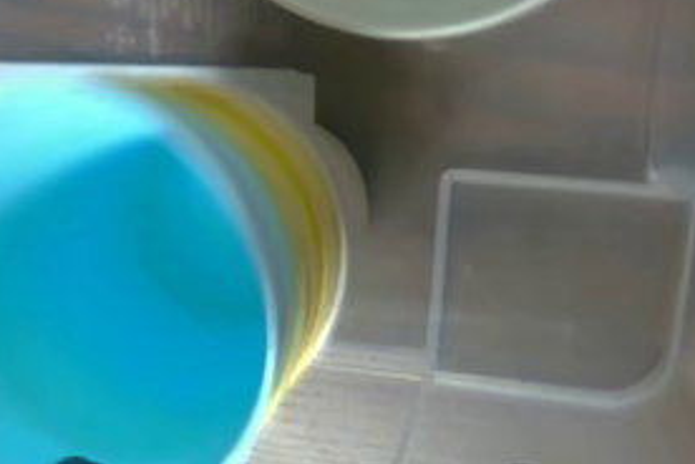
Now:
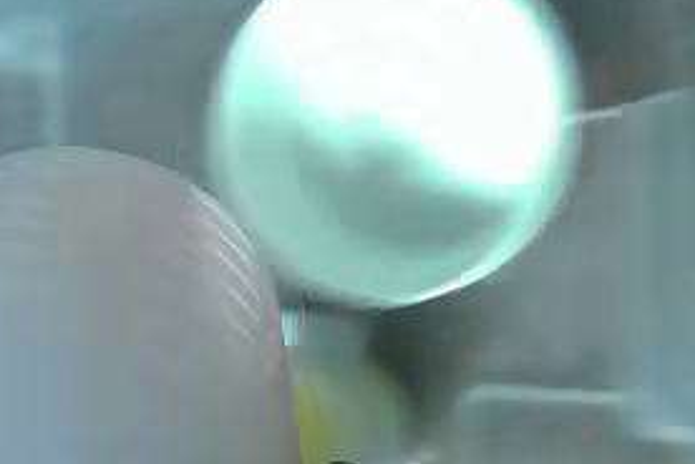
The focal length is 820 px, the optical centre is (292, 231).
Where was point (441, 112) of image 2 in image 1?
out of view
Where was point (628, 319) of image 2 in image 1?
[657, 93]
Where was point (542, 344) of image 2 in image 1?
[545, 121]
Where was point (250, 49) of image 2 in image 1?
out of view
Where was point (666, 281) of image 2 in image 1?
out of view
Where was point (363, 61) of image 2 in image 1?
out of view
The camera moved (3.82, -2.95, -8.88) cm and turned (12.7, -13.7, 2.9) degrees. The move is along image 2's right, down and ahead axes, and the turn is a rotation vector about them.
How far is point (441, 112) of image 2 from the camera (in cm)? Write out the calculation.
Match in image 1: out of view, so can't triangulate
Estimated depth ~ 26.2 cm
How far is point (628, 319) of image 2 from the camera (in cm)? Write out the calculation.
Match in image 1: (657, 93)
Lens distortion: small
Without the rotation = (657, 93) rotated by (-12.7, 13.7, -2.9) degrees = (913, 244)
Disparity in x = 913 - 628 = 285 px
Pixels from centre = 913 - 292 = 621 px
Depth = (focal length * move right - pixels from centre * move ahead) / disparity = (820 * 3.82 - 621 * (-8.88)) / 285 = (3132.4 - (-5514.48)) / 285 = 8646.88 / 285 = 30.3 cm
